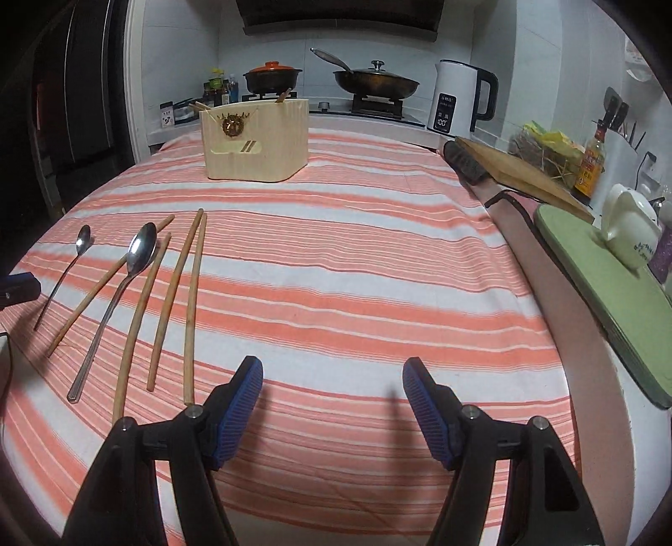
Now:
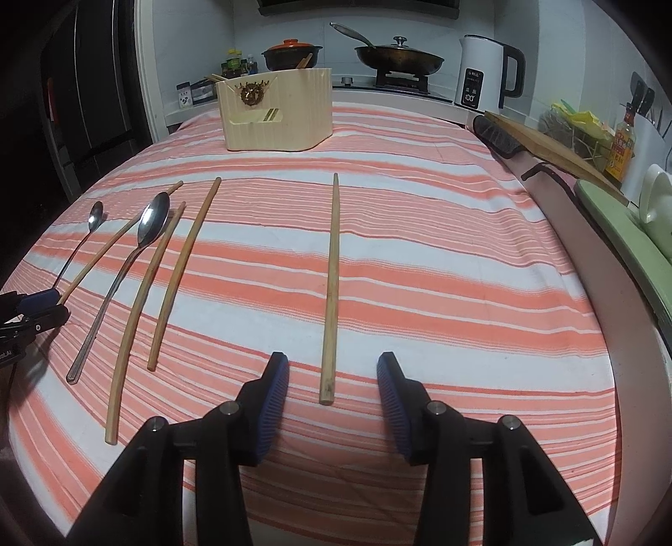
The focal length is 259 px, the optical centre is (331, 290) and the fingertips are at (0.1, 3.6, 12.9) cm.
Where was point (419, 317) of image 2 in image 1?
[380, 342]
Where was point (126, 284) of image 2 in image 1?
[119, 312]
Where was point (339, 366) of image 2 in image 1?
[312, 384]
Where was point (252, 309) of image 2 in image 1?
[237, 337]
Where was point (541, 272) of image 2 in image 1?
[496, 296]
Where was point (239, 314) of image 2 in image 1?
[226, 342]
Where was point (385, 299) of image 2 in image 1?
[351, 327]
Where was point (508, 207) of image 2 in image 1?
[469, 236]
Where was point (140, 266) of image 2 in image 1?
[132, 294]
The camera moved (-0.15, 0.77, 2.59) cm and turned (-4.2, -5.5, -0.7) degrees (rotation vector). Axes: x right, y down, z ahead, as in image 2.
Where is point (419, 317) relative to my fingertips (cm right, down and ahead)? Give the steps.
In image 1: (380, 342)
Lens distortion: too large to triangulate
Estimated depth ≈ 14.1 cm
Right of the camera ≈ 5.0 cm
Down from the camera ≈ 1.5 cm
From the fingertips = (right, down, depth) - fingertips = (5.0, 1.5, 14.1) - (0.1, 3.6, 12.9) = (4.9, -2.1, 1.2) cm
Would the fingertips close on that exact spot? no
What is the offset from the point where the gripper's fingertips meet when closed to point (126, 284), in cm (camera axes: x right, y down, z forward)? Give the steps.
In image 1: (119, 312)
Lens distortion: too large to triangulate
Estimated depth ≈ 16.1 cm
Right of the camera ≈ -16.7 cm
Down from the camera ≈ -0.4 cm
From the fingertips = (right, down, depth) - fingertips = (-16.7, -0.4, 16.1) - (0.1, 3.6, 12.9) = (-16.8, -4.0, 3.2) cm
Would the fingertips close on that exact spot? no
